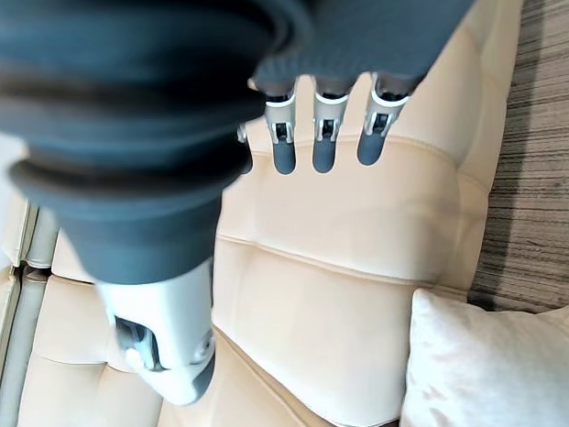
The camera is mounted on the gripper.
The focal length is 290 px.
What's the distance from my viewpoint to pixel <445, 15>? 6.9 cm.
Tell me if pixel <278, 288> is beyond 90 cm from the camera. Return a boolean. False
I wonder if pixel <234, 25> is further away from the camera than pixel <548, 396>. Return a boolean. False
Need to know the nearer one: pixel <272, 51> or pixel <289, 300>. Pixel <272, 51>.
Depth estimate for pixel <362, 18>, please. 6.6 cm.
In the actual world, pixel <278, 288> is how far from pixel <272, 51>? 42.0 cm.
